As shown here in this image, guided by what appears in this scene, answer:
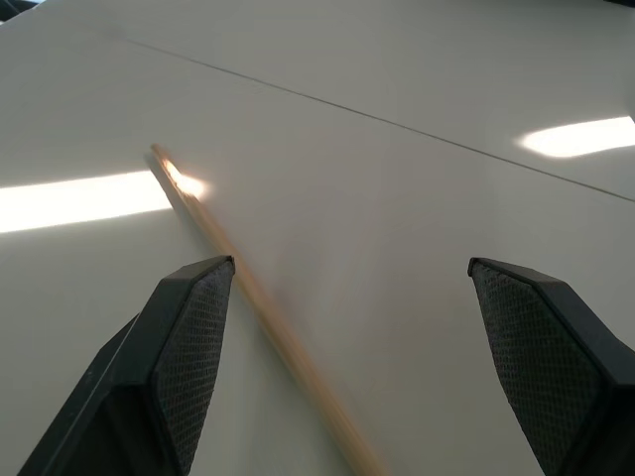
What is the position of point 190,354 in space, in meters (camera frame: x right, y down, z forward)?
(-0.023, 0.021, 0.070)

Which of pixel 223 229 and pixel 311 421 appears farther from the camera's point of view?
pixel 223 229

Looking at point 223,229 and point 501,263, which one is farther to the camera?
point 223,229

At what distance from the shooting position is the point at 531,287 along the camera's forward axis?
0.246 feet

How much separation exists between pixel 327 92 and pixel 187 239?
12.9cm

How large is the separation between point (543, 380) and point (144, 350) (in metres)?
0.069

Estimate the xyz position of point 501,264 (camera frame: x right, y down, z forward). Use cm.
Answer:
(4.5, 0.6, 9.5)

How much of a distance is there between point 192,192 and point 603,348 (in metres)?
0.162

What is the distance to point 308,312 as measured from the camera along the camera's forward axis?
0.148 m

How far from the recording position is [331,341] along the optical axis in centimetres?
14.2

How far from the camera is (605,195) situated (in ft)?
0.660

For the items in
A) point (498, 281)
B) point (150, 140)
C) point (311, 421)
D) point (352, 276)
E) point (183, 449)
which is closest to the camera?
point (183, 449)

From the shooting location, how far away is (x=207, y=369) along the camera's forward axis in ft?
0.264

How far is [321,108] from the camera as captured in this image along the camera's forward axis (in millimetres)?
227

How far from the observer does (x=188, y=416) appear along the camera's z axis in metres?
0.069

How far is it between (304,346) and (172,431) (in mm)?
80

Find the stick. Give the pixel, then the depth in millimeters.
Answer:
[248,289], 151 millimeters

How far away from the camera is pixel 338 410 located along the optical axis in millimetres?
127
